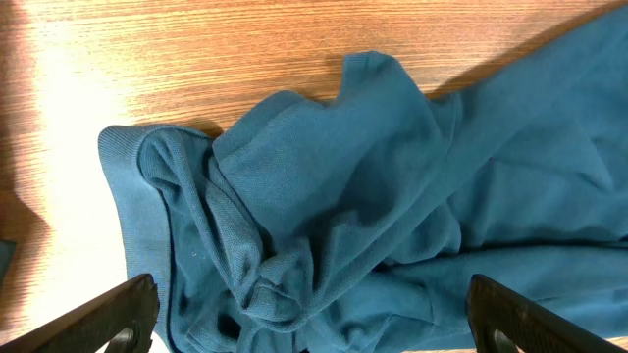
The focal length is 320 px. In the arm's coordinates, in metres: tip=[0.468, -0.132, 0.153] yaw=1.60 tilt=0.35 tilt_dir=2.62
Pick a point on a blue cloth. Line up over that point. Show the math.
Blue cloth: pixel (315, 226)
Spot straight below the gripper: (281, 205)
Gap right in the image ~ 0.023 m
Gap up in the image ~ -0.015 m
Image right, in the arm's axes = (cos(yaw), sin(yaw)) = (cos(1.60), sin(1.60)) = (-0.029, 1.000)
Image up, in the arm's axes = (-sin(yaw), cos(yaw)) = (-1.000, -0.029)
Move = gap right * image right + gap up * image up = 0.023 * (-0.029, 1.000) + (-0.015) * (-1.000, -0.029) = (0.014, 0.023) m
New position = tip + move = (0.468, -0.132) + (0.014, 0.023) = (0.482, -0.109) m
Length of the move = sqrt(0.014**2 + 0.023**2) = 0.027 m
Lined up to begin with (within 0.02 m)? 0.027 >= 0.02, so no
